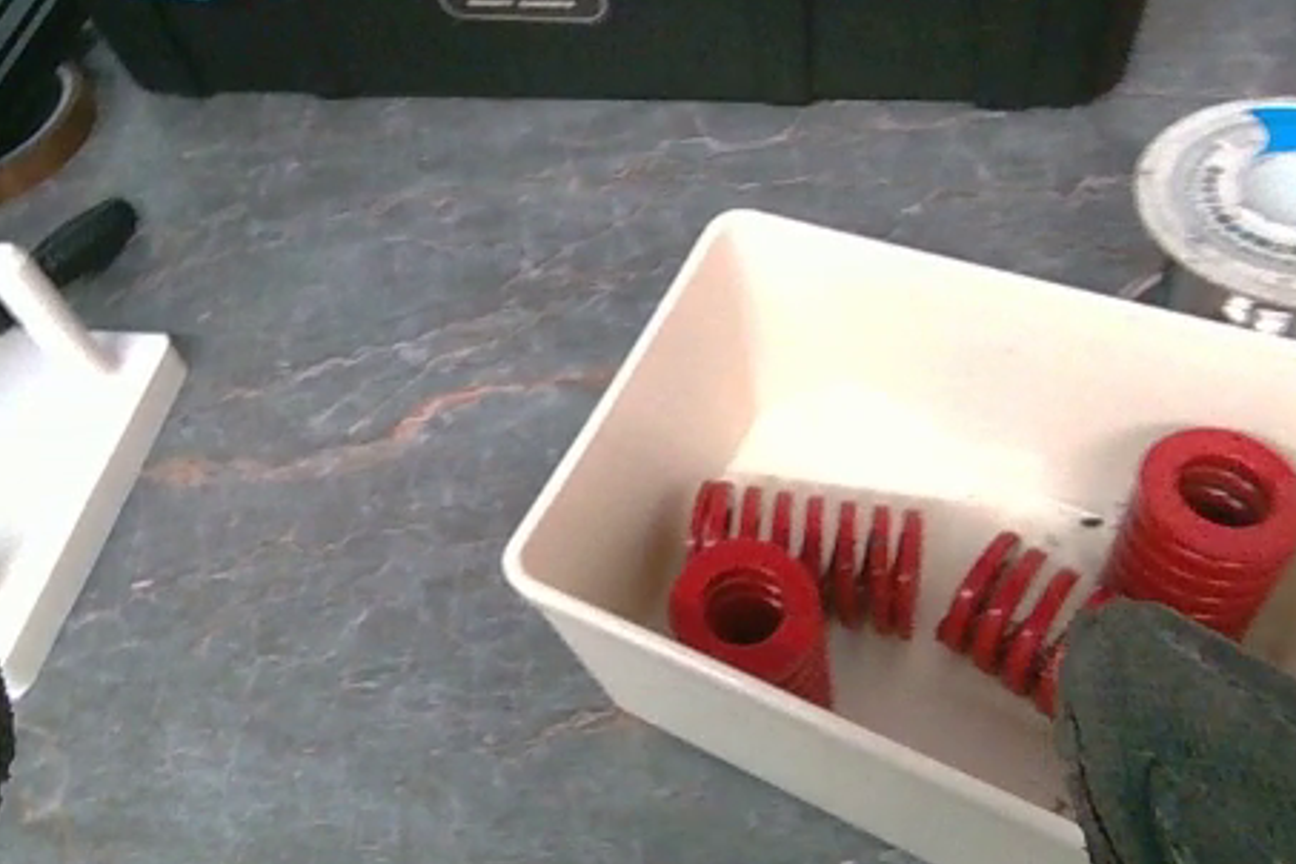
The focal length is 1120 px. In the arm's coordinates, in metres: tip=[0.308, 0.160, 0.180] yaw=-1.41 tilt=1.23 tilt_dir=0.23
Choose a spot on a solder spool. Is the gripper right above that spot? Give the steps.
Solder spool: pixel (1294, 187)
Spot straight below the gripper: below the picture
Offset right in the picture ≈ 0.158 m
Offset up in the picture ≈ 0.147 m
Picture right, in the arm's axes = (cos(yaw), sin(yaw)) = (cos(-1.41), sin(-1.41)) = (0.160, -0.987)
Picture up, in the arm's axes = (-sin(yaw), cos(yaw)) = (0.987, 0.160)
Move = offset right × picture right + offset up × picture up = 0.158 × (0.160, -0.987) + 0.147 × (0.987, 0.160) = (0.170, -0.132) m
New position = tip + move = (0.308, 0.160) + (0.170, -0.132) = (0.478, 0.028) m
Distance to move = √(0.170² + (-0.132)²) = 0.215 m
Lined up (within 0.02 m)? 0.215 ≥ 0.02, so no
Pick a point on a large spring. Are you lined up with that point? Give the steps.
Large spring: pixel (1205, 519)
Spot straight below the gripper: below the picture
Offset right in the picture ≈ 0.119 m
Offset up in the picture ≈ 0.081 m
Picture right, in the arm's axes = (cos(yaw), sin(yaw)) = (cos(-1.41), sin(-1.41)) = (0.160, -0.987)
Picture up, in the arm's axes = (-sin(yaw), cos(yaw)) = (0.987, 0.160)
Move = offset right × picture right + offset up × picture up = 0.119 × (0.160, -0.987) + 0.081 × (0.987, 0.160) = (0.099, -0.104) m
New position = tip + move = (0.308, 0.160) + (0.099, -0.104) = (0.407, 0.056) m
Distance to move = √(0.099² + (-0.104)²) = 0.144 m
Lined up (within 0.02 m)? 0.144 ≥ 0.02, so no
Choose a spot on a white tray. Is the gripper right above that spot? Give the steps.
White tray: pixel (842, 287)
Spot straight below the gripper: below the picture
Offset right in the picture ≈ 0.056 m
Offset up in the picture ≈ 0.140 m
Picture right, in the arm's axes = (cos(yaw), sin(yaw)) = (cos(-1.41), sin(-1.41)) = (0.160, -0.987)
Picture up, in the arm's axes = (-sin(yaw), cos(yaw)) = (0.987, 0.160)
Move = offset right × picture right + offset up × picture up = 0.056 × (0.160, -0.987) + 0.140 × (0.987, 0.160) = (0.147, -0.033) m
New position = tip + move = (0.308, 0.160) + (0.147, -0.033) = (0.455, 0.127) m
Distance to move = √(0.147² + (-0.033)²) = 0.151 m
Lined up (within 0.02 m)? 0.151 ≥ 0.02, so no
